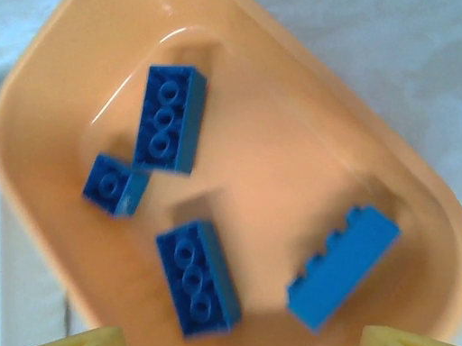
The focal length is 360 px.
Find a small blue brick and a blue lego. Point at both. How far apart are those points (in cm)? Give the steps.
Small blue brick: at (205, 298), depth ≈ 20.4 cm
Blue lego: at (317, 294), depth ≈ 17.3 cm
Gap in the image plane ≈ 5.8 cm
Depth gap = 20.4 - 17.3 = 3.1 cm
Straight-line distance = √(gap in the image plane² + depth gap²) = √(5.8² + 3.1²) = 6.6 cm
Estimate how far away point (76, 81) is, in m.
0.216
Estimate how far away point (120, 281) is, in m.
0.207
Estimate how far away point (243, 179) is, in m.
0.218
